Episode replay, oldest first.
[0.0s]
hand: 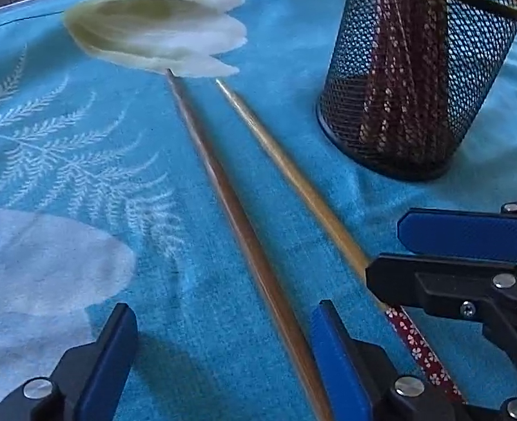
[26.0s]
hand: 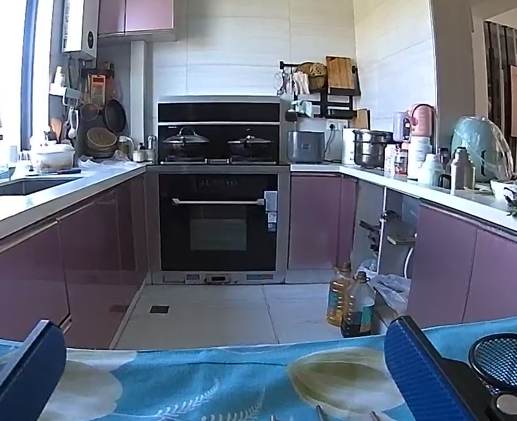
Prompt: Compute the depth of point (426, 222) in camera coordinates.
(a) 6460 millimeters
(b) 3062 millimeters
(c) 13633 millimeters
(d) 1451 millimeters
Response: d

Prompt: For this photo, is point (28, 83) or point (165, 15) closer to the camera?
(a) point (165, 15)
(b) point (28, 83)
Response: b

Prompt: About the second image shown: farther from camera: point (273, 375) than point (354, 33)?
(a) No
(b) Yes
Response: a

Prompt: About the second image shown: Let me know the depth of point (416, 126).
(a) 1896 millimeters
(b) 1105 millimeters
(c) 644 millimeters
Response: a

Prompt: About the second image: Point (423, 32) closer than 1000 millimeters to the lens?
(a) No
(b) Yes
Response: a

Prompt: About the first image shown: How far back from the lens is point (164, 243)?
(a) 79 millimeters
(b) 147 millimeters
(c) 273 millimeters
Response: b

